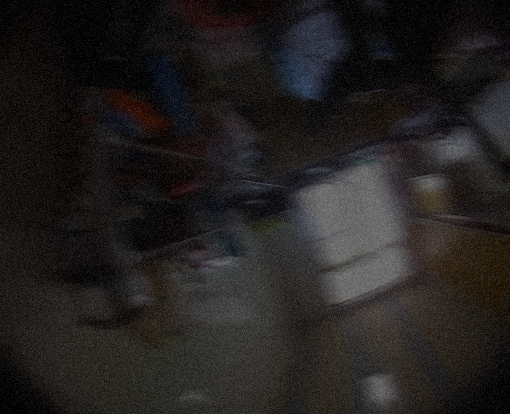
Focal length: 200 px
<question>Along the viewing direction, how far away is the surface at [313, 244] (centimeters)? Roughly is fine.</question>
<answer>224 centimeters.</answer>
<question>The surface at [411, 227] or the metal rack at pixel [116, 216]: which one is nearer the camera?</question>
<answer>The metal rack at pixel [116, 216].</answer>
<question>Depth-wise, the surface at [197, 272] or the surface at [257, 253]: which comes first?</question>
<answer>The surface at [197, 272].</answer>
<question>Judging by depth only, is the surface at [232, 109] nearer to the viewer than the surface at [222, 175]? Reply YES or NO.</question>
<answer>NO.</answer>
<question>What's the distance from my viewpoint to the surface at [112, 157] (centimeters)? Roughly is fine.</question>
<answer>45 centimeters.</answer>
